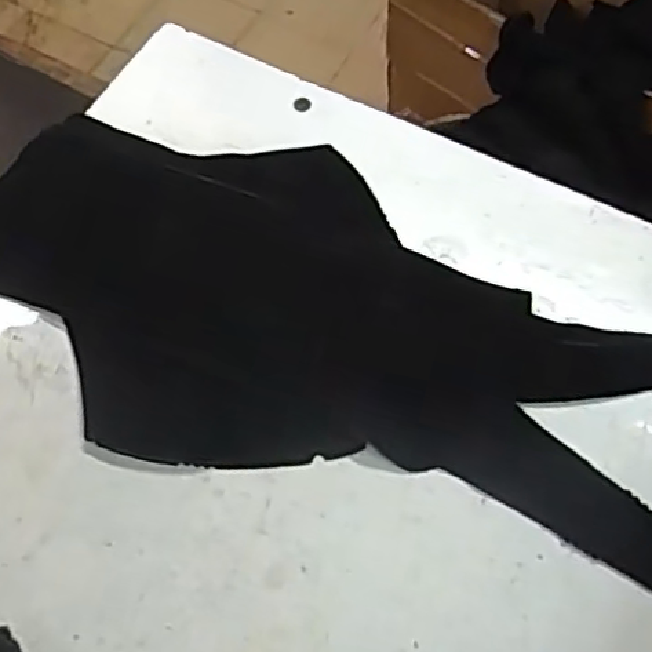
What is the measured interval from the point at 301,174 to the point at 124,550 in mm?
221

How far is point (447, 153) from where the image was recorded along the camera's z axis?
0.478 m

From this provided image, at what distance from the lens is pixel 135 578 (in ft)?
1.294

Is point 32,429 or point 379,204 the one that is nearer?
point 32,429

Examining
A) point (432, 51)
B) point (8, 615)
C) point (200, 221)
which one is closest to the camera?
point (8, 615)

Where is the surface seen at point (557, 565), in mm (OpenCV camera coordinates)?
(107, 109, 385)

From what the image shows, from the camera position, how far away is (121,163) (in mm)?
475

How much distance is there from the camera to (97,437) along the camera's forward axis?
1.353 feet

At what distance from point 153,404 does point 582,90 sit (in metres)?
0.634

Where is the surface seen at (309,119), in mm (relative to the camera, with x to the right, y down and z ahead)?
(-10, -128, 491)

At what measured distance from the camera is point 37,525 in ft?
1.327

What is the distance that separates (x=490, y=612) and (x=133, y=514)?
17.2 centimetres

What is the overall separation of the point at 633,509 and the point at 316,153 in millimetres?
256

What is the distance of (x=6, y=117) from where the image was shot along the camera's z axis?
127.3 cm

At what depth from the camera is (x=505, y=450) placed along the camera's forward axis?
405 millimetres

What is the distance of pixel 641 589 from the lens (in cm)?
37.9

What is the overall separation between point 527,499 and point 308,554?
0.351 ft

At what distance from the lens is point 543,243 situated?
44.9 cm

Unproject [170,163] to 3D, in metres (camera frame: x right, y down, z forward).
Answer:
(-0.092, -0.096, 0.474)

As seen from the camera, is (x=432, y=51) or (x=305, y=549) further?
(x=432, y=51)

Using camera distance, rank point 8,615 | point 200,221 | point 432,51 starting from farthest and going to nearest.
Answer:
point 432,51 > point 200,221 > point 8,615

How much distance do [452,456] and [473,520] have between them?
0.030 meters

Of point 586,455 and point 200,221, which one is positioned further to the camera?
point 200,221
